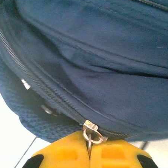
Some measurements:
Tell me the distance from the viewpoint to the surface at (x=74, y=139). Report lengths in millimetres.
77mm.
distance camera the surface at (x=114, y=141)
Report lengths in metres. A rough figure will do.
0.07m.
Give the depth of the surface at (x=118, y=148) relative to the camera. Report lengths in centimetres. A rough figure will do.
7cm.
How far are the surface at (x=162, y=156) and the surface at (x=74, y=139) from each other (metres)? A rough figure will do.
0.11m.
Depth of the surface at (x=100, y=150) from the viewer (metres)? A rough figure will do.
0.07m.
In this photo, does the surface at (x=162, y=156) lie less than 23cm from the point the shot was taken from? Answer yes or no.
Yes.
